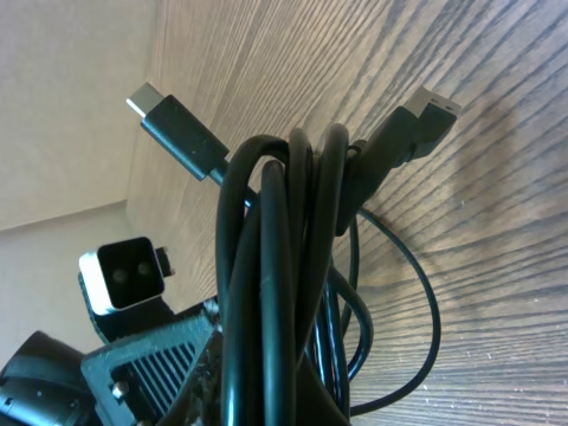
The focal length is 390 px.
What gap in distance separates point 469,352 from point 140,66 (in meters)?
0.51

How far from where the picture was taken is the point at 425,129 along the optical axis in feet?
0.39

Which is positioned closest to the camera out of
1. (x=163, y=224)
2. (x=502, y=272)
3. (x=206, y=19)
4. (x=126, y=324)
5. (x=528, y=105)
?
(x=528, y=105)

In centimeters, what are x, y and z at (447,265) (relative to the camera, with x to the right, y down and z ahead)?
(9.2, 3.0, 22.0)

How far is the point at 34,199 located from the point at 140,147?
25.6 cm

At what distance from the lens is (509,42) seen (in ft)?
0.54

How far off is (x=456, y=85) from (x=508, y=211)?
0.212 feet

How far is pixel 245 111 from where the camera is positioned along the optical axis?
34.7cm

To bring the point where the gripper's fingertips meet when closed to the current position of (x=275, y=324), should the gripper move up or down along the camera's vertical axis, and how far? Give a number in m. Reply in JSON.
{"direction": "up", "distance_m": 0.018}

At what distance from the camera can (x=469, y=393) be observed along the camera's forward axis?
0.23 metres

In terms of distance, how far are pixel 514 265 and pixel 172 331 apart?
165mm

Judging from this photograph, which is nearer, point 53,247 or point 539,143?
point 539,143

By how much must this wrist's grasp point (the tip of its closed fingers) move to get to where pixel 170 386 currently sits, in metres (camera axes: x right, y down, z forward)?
(-0.048, 0.046, 0.080)

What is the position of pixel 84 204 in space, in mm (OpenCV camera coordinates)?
(-440, -20, 825)

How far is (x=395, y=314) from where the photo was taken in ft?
0.87

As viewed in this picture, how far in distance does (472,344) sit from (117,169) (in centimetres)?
70.5

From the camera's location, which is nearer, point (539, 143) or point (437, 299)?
point (539, 143)

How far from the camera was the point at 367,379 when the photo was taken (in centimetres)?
31.3

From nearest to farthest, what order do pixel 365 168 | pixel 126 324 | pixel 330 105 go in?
pixel 365 168
pixel 126 324
pixel 330 105

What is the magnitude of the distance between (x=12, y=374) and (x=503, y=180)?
29.7 centimetres

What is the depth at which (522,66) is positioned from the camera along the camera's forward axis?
162 mm

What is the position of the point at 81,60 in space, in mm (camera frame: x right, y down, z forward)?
(-254, -190, 465)

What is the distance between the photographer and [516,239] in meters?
0.18

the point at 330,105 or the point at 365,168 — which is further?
the point at 330,105

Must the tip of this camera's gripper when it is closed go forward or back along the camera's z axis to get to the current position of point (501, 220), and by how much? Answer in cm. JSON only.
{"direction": "forward", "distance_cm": 9.3}

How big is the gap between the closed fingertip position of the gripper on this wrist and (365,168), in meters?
0.05

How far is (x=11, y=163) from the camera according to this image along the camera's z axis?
23.24 inches
